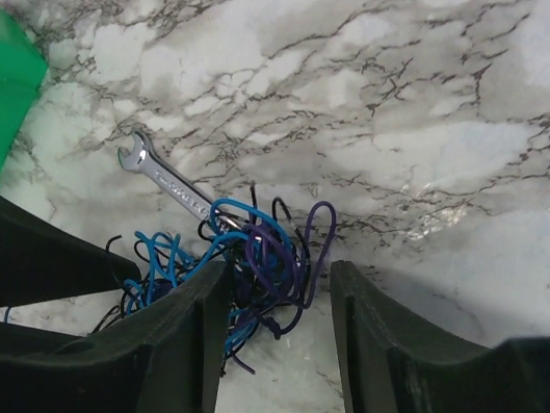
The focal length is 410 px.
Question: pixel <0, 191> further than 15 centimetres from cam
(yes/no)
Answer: yes

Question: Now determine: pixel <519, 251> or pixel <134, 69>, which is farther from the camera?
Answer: I think pixel <134, 69>.

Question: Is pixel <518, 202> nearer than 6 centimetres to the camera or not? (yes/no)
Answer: no

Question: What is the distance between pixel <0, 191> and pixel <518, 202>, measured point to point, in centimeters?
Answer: Just about 38 centimetres.

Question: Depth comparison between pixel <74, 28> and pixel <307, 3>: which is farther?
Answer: Pixel <74, 28>, by depth.

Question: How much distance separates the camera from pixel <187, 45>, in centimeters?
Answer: 24 centimetres.

